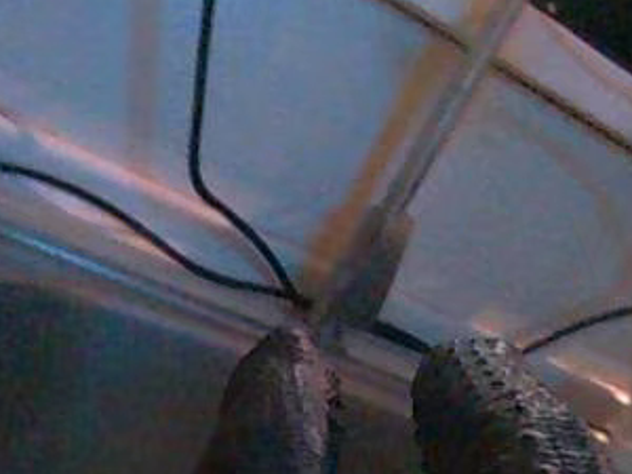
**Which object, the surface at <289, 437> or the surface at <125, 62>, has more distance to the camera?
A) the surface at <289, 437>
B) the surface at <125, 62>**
B) the surface at <125, 62>

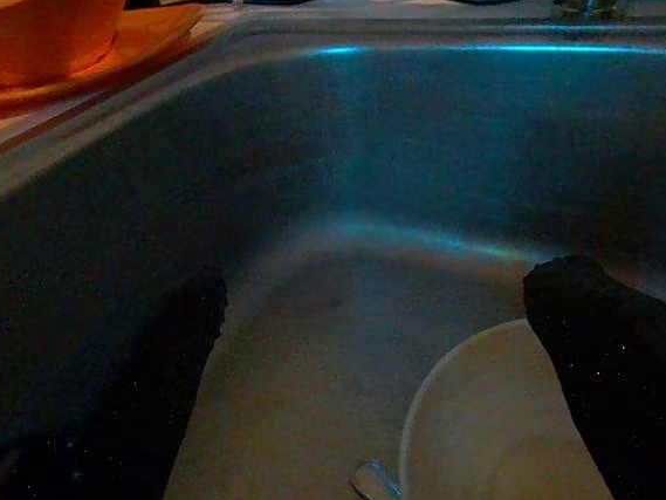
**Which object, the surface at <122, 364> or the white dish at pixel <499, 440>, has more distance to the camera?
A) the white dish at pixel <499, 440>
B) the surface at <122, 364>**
A) the white dish at pixel <499, 440>

